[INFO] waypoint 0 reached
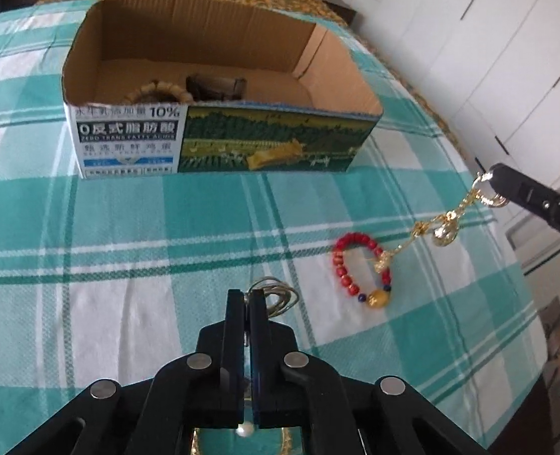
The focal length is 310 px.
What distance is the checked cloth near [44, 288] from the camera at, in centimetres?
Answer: 16.9 cm.
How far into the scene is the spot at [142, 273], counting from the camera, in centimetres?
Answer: 20.5 cm.
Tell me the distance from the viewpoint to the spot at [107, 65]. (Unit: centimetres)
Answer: 29.9 cm.
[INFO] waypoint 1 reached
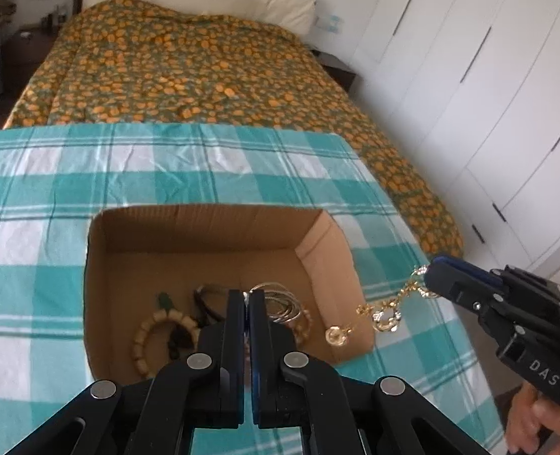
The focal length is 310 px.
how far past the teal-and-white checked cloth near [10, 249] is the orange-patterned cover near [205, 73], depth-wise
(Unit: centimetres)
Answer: 110.4 cm.
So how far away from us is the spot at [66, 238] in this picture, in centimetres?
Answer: 34.4 cm.
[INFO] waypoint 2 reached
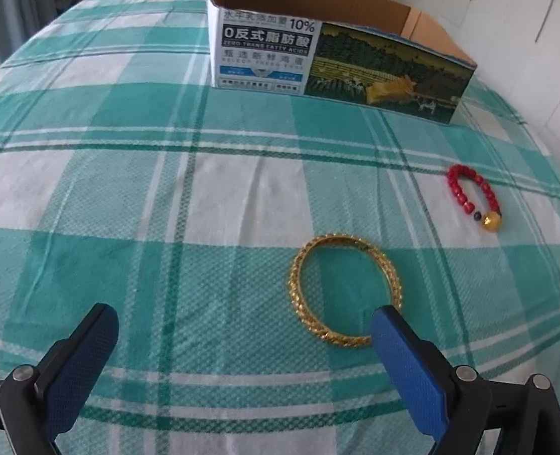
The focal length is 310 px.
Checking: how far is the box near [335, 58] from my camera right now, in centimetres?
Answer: 24.7 cm.
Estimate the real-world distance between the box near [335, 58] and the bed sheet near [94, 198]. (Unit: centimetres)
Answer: 22.9 cm.
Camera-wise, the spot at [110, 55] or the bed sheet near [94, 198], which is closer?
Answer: The bed sheet near [94, 198].
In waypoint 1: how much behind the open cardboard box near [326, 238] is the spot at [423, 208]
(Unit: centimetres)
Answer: 83.4 cm.
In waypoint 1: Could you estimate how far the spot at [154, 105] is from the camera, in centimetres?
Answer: 108.5 cm.
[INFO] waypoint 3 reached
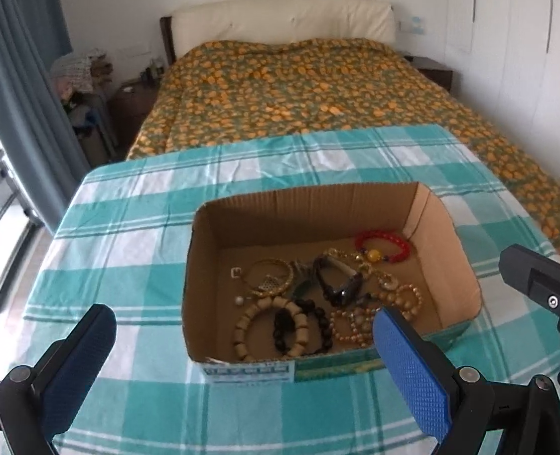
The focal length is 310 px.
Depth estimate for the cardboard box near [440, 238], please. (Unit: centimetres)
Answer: 34.6 cm.
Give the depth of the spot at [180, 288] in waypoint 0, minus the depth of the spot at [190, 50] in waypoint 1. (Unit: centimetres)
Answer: -129.9 cm.
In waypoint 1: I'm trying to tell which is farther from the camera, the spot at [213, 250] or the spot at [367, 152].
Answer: The spot at [367, 152].
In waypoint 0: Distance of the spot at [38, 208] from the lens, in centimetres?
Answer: 19.4 cm.
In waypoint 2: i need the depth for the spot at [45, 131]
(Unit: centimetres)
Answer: 19.2 cm.
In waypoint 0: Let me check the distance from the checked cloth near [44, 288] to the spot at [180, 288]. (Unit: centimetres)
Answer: 10.3 cm.
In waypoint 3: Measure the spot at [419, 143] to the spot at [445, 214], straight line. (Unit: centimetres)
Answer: 35.5 cm.
